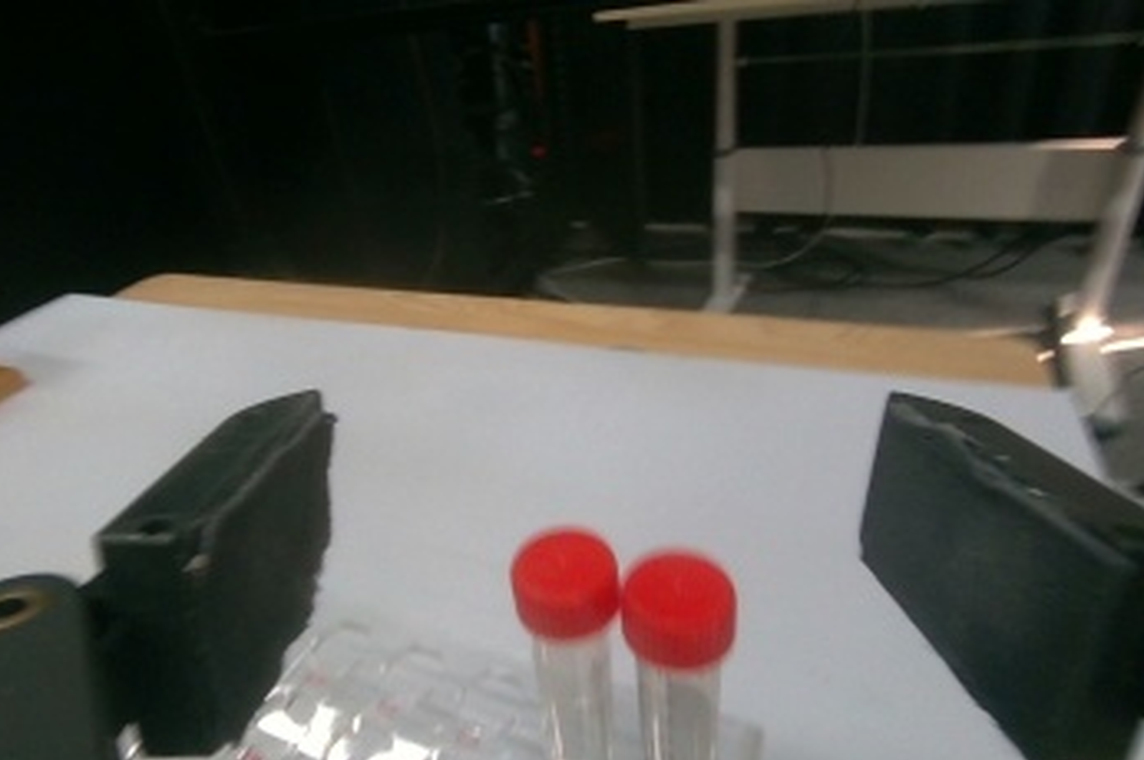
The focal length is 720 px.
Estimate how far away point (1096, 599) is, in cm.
6.1
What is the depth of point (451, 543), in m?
0.33
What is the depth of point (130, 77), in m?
1.44
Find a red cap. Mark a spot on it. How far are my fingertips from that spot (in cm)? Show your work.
Where the fingertips would meet: pixel (581, 437), depth ~ 11.2 cm
Red cap: pixel (567, 566), depth ~ 13.6 cm
Ahead = object depth - fingertip depth = 13.6 - 11.2 = 2.4 cm
Right of the fingertips ~ -0.1 cm
Down from the fingertips ~ 2.6 cm
Total distance = sqrt(ahead**2 + right**2 + down**2) = sqrt(2.4**2 + (-0.1)**2 + 2.6**2) = 3.5 cm
